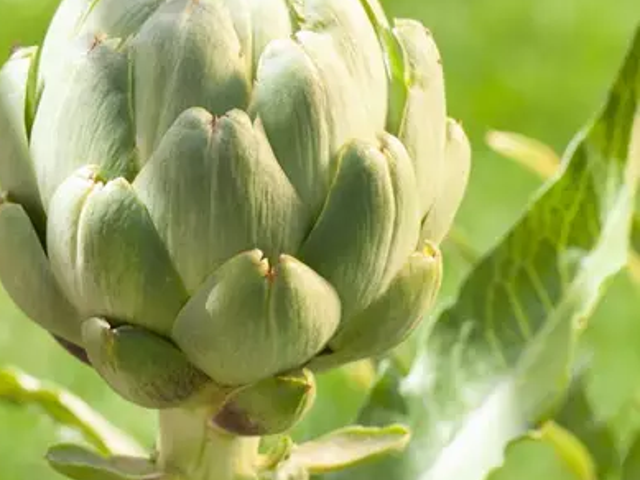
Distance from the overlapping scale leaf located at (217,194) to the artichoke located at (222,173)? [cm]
0.5

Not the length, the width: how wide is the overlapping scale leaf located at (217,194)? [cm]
3.0

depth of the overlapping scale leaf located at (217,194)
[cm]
49.7

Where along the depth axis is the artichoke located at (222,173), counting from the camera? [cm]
49.4

